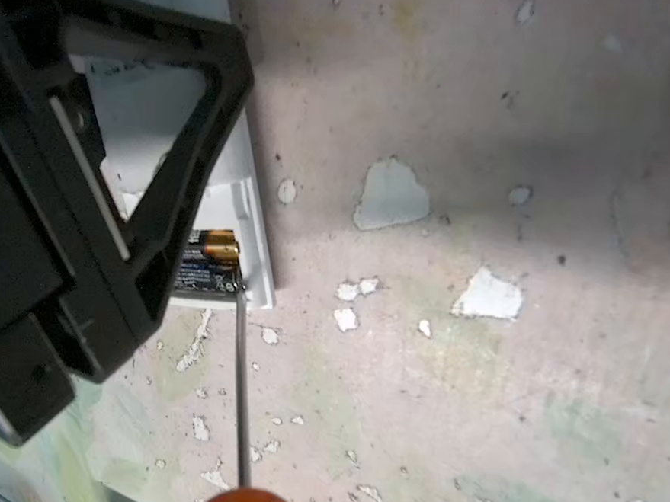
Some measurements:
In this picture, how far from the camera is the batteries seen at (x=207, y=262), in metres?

Somewhere near 0.166 metres.

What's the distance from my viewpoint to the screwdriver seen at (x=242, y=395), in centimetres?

Maybe 13.6 centimetres.

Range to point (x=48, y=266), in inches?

Depth: 3.2 inches.

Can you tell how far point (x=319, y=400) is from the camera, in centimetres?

About 17.5 centimetres.

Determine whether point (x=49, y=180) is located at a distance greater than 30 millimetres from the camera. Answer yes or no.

yes

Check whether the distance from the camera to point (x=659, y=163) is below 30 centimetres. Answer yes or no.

yes

